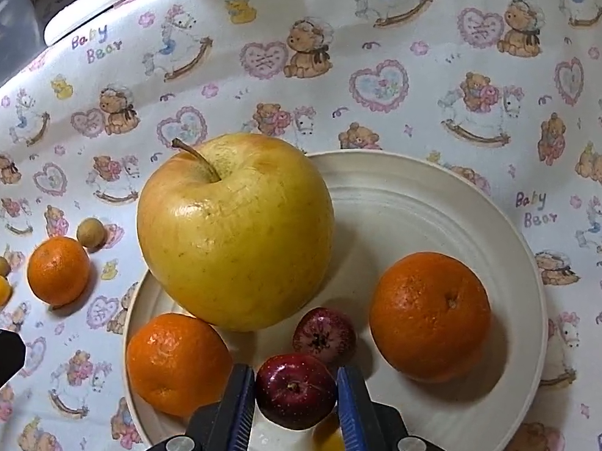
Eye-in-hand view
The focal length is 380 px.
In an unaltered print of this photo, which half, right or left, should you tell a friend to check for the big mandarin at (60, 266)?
Left.
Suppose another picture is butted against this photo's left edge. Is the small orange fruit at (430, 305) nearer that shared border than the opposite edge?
No.
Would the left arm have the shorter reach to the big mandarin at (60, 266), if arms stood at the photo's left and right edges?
Yes.
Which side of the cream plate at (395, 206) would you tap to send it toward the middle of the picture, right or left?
Right.
